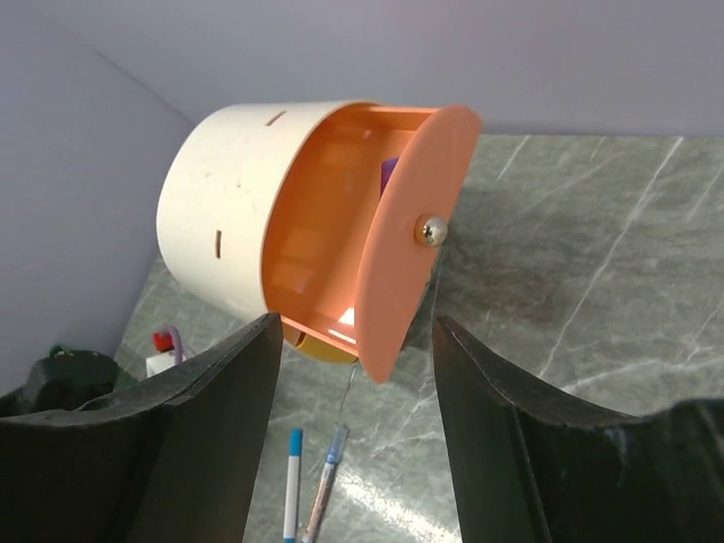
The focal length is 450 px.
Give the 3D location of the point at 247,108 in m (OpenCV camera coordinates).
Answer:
(-0.117, -0.152, 0.419)

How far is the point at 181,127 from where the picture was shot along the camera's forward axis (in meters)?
0.88

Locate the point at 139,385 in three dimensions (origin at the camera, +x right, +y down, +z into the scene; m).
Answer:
(-0.047, 0.023, 0.089)

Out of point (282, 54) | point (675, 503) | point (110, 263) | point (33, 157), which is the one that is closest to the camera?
point (675, 503)

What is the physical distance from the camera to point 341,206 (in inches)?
15.12

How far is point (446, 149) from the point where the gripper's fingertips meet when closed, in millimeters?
196

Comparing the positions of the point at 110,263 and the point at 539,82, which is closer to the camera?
the point at 539,82

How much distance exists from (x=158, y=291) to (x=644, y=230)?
74.9cm

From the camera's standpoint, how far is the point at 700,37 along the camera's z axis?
0.33 meters

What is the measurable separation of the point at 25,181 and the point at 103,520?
838 millimetres

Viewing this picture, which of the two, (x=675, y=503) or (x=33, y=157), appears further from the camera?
(x=33, y=157)

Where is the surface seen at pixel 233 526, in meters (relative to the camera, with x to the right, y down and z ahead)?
(-0.032, 0.059, 0.102)

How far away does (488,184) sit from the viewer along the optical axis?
0.52m

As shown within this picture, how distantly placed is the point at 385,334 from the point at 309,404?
293 millimetres

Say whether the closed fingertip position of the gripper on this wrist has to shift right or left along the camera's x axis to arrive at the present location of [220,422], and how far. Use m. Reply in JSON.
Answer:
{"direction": "left", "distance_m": 0.026}

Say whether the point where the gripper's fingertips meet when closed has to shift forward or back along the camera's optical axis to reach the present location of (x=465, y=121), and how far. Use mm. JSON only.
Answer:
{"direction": "forward", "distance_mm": 172}

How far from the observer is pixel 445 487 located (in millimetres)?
437

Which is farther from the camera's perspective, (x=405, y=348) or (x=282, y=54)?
(x=282, y=54)

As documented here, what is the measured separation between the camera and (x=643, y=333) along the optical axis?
1.289 ft

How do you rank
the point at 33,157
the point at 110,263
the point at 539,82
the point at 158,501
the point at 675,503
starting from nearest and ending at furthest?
1. the point at 675,503
2. the point at 158,501
3. the point at 539,82
4. the point at 33,157
5. the point at 110,263

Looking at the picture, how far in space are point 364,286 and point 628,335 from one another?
10.76 inches

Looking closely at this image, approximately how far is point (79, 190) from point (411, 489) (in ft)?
2.36

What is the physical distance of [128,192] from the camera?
823mm

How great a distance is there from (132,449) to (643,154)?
50.9 cm

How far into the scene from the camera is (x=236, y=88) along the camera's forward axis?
68.9 centimetres

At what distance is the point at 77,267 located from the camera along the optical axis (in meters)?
0.78

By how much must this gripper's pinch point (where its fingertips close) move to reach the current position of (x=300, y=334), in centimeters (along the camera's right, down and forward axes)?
(-5.3, 3.5, 21.9)
